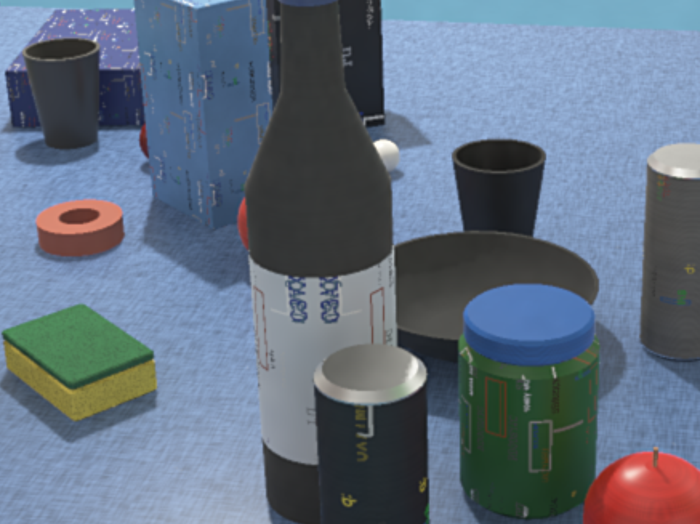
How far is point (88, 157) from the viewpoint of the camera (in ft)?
4.40

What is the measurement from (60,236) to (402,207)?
271 millimetres

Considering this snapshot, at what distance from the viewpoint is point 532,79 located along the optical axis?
4.900ft

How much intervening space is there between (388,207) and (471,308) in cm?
8.0

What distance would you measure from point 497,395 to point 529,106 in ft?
2.22

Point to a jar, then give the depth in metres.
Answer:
(527,401), 0.782 metres

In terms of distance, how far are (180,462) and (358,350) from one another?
8.21 inches

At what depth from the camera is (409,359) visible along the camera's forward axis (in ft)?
2.33

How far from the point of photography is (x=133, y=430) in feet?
3.02

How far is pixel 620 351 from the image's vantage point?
3.229ft

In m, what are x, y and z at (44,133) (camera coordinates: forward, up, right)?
(1.365, 0.116, -0.275)

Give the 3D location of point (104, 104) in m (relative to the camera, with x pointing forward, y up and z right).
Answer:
(1.405, 0.146, -0.228)

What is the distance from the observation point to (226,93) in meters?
1.15

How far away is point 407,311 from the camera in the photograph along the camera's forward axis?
3.380 feet

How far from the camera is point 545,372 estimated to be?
0.78 metres
